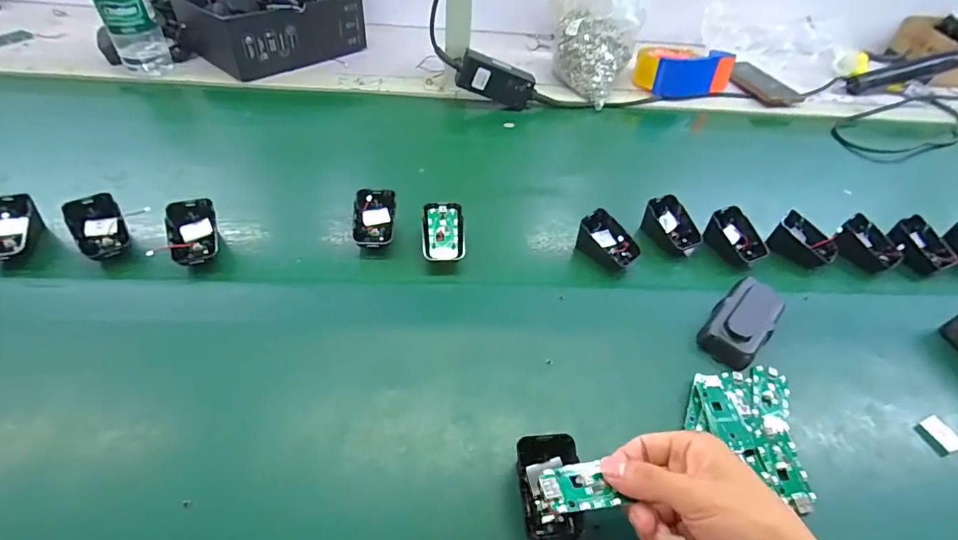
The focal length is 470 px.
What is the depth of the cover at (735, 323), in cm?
45.5
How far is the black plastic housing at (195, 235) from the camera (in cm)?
47.7
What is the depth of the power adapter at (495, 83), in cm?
71.1
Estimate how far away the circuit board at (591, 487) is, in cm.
29.9
